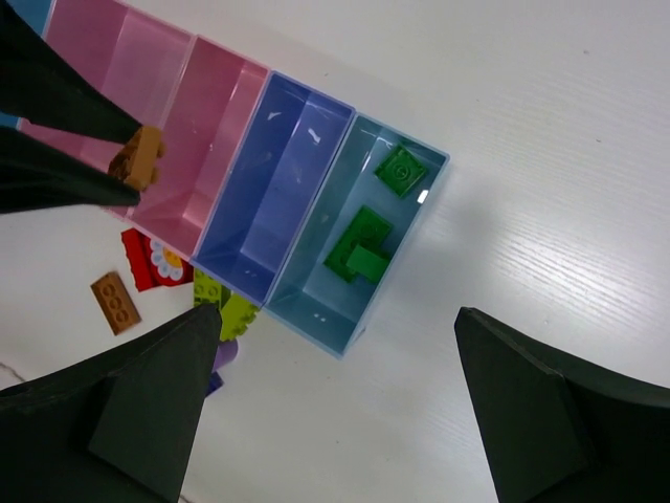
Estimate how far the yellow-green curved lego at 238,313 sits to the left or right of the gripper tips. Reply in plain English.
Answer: To be in line with the yellow-green curved lego at 238,313, the fingertips should slide 9 cm left.
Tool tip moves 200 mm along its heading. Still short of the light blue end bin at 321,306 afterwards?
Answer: nope
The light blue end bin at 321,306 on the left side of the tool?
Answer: yep
